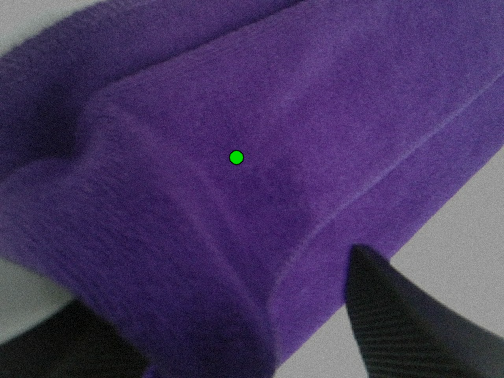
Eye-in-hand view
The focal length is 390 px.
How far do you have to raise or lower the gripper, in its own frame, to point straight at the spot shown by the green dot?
3.4 cm up
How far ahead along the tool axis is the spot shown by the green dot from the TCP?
1.2 cm
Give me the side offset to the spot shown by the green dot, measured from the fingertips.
0.4 cm left
